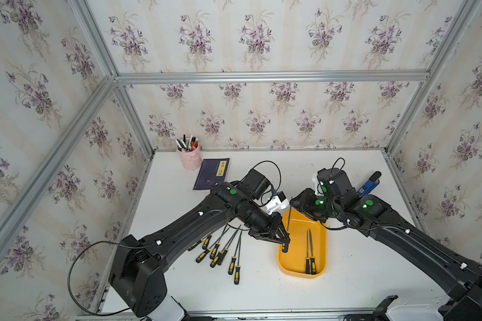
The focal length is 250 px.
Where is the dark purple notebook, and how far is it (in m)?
(219, 166), 1.144 m
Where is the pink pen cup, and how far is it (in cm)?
(189, 149), 105.6 cm
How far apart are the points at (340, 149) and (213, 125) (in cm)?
63.1
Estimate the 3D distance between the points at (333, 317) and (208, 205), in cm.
57.7
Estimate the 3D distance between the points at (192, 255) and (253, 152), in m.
0.57
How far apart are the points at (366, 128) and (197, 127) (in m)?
0.79
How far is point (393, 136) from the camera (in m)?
1.21
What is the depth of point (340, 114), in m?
1.13
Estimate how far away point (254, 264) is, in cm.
87.2
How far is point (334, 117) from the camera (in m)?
1.14
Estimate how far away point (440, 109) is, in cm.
94.9
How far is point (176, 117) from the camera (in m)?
1.11
